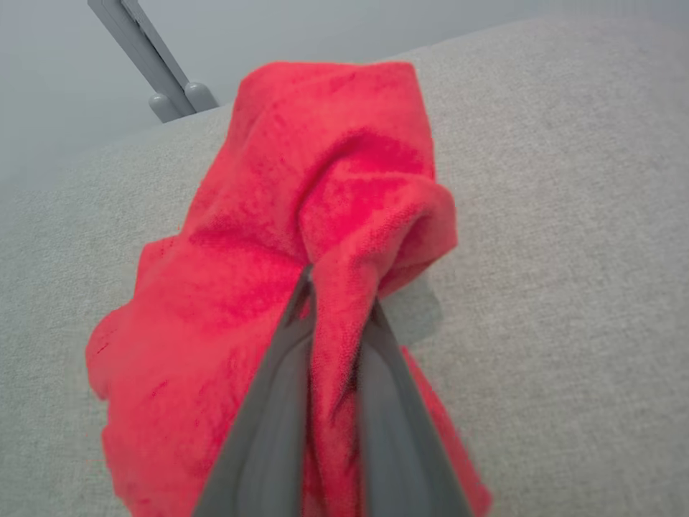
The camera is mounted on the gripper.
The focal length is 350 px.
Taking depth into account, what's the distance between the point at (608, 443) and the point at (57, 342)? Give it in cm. 28.9 cm.
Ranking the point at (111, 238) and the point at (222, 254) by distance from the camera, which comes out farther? The point at (111, 238).
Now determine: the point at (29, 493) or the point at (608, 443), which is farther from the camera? The point at (29, 493).
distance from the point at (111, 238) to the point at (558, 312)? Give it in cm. 27.9 cm.
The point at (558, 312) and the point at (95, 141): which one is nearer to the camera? The point at (558, 312).
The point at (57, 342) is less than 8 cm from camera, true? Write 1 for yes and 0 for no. 0
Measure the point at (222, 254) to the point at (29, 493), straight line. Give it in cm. 18.4 cm.
